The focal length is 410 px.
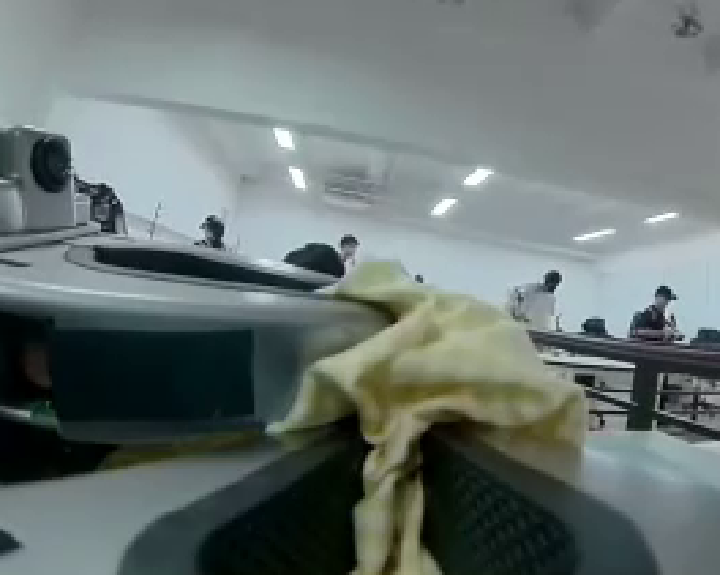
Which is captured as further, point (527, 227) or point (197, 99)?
point (527, 227)

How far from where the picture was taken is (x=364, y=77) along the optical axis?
2.742 m

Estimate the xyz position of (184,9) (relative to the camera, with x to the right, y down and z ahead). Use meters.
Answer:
(-1.431, -2.102, 2.642)

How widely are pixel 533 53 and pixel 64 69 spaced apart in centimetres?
382.8

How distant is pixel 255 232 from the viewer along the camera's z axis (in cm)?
509.8

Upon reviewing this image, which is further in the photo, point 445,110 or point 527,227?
point 527,227

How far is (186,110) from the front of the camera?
278.8 cm

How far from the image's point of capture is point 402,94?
2766mm

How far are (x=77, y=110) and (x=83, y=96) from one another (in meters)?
0.393

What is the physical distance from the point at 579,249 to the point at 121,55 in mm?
5837

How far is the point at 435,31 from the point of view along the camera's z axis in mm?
2729

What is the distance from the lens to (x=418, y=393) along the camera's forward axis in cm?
10.5

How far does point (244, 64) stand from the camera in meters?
2.691

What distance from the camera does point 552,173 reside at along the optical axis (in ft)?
9.502

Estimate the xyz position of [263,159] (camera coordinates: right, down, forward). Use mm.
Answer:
(-1279, -1631, 5103)

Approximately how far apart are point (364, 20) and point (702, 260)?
220.92 inches
